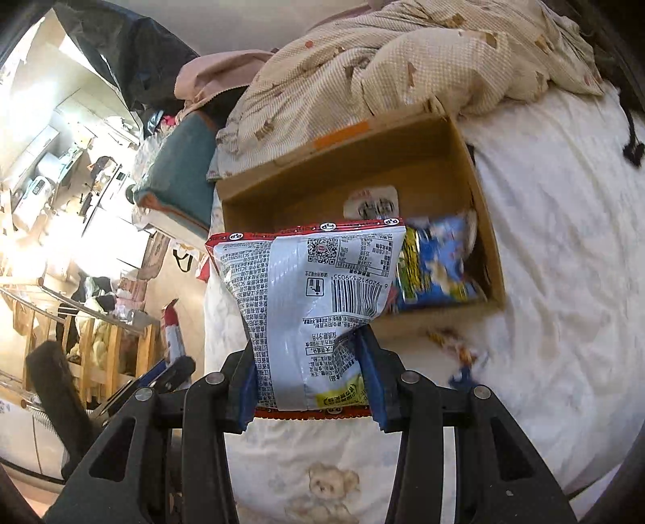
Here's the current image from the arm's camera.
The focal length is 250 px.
For this image, determine the depth of the box at (476, 193). (in metres) Leave out the unit.
=> 0.175
For this image, determine the depth of the spot at pixel (284, 184). (in metres) Leave out the unit.
=> 0.282
For this image, determine the depth of the blue bag at (435, 265). (in metres) Leave out the unit.
=> 0.218
